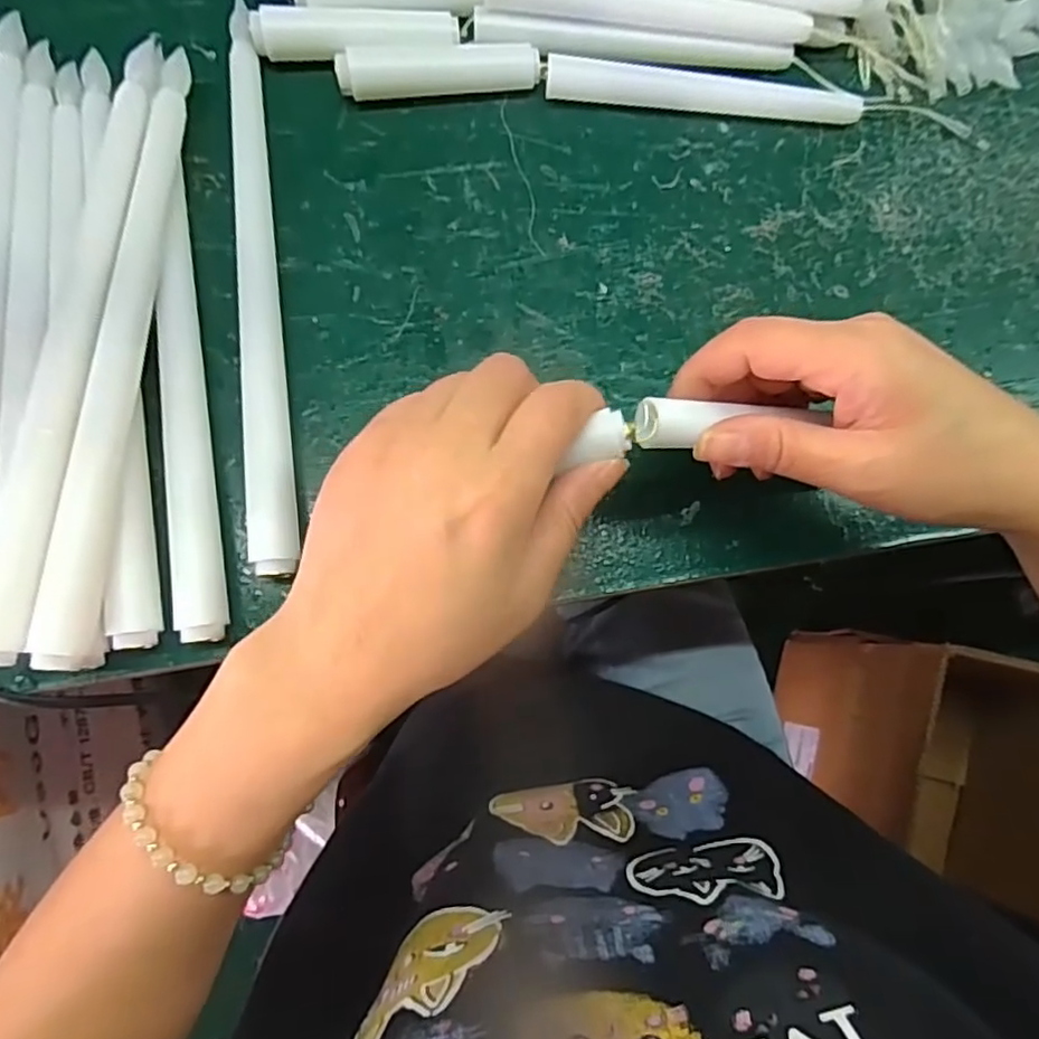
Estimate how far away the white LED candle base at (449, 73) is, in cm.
30.3
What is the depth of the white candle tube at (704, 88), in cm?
31.7
